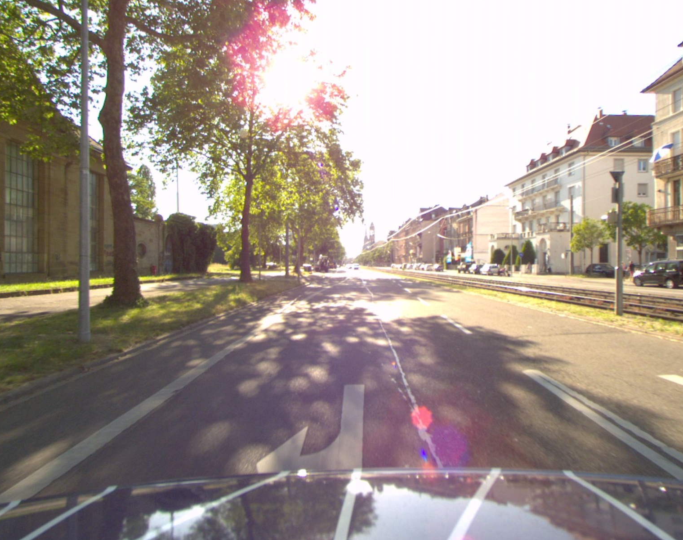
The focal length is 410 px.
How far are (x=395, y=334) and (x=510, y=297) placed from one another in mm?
8483

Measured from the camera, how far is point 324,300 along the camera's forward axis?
17.7m

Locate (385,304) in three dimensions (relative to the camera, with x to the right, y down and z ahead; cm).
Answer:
(167, 129, 1543)

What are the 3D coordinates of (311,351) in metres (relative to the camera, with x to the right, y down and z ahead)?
(-0.56, 1.54, 7.83)

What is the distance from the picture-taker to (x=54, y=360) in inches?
272

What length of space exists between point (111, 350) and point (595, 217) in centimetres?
5813

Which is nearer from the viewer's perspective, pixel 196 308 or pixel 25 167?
pixel 196 308

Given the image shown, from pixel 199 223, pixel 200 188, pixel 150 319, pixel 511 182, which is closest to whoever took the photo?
pixel 150 319

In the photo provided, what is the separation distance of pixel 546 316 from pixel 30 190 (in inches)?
944

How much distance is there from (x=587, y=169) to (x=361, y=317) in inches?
2068

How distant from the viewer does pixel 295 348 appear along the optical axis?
8116 millimetres

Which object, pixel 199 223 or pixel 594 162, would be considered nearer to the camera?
pixel 199 223

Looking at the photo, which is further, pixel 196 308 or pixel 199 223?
pixel 199 223

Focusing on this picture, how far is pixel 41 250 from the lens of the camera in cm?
2148

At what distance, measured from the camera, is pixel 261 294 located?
66.2ft

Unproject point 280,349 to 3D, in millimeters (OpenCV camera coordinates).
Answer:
(-1171, 1556, 8102)

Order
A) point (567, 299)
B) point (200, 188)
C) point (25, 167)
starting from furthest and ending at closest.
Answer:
point (200, 188) > point (25, 167) > point (567, 299)

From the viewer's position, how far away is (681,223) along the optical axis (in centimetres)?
2926

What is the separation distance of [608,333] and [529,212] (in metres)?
62.4

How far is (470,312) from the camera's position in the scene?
1219 centimetres

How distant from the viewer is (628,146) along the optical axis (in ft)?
166

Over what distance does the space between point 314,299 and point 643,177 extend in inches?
2129

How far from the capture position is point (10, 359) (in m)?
6.87
